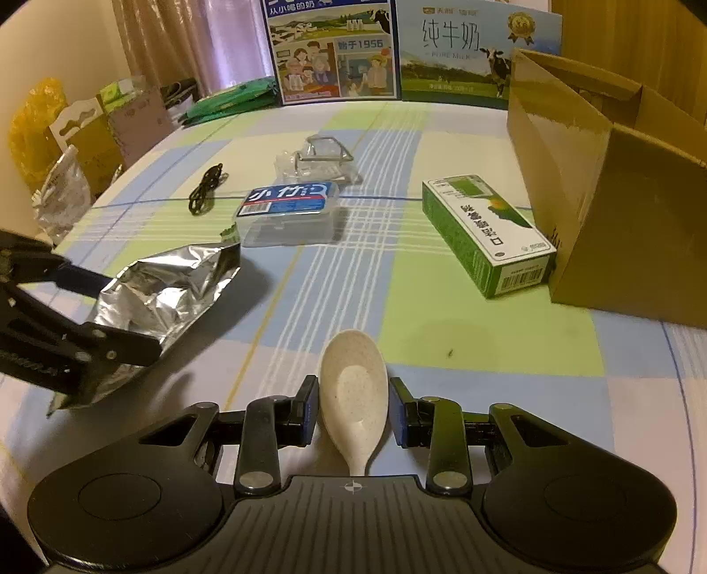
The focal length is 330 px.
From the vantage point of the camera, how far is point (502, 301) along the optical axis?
202 millimetres

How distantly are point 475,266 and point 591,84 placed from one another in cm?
36.3

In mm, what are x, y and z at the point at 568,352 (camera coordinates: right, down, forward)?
(133, 29, 171)

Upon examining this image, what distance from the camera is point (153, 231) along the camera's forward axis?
1.014 feet

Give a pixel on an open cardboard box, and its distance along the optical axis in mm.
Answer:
[619,198], 124 mm

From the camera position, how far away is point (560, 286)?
0.183 meters

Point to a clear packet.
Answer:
(322, 159)

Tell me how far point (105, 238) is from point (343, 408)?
37.4cm

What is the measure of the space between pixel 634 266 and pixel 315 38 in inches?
21.58

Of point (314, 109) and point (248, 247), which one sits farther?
point (314, 109)

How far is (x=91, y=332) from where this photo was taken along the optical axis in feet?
0.386

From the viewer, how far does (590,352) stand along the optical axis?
16.8cm

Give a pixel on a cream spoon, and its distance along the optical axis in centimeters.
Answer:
[353,397], 13.9 centimeters

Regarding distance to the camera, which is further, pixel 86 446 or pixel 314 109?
pixel 314 109

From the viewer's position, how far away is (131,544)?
0.033 meters

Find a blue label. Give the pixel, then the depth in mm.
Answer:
(286, 207), 246 mm

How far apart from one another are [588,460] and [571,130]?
0.625ft

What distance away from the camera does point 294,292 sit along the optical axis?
22.6 centimetres

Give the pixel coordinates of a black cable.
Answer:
(205,189)

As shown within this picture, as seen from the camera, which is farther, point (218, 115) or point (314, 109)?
point (218, 115)

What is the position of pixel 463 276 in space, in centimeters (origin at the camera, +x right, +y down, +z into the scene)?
(7.7, -2.0, 22.0)

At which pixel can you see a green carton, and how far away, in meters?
(486, 233), 0.202 meters

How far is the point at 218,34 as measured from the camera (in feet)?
3.463
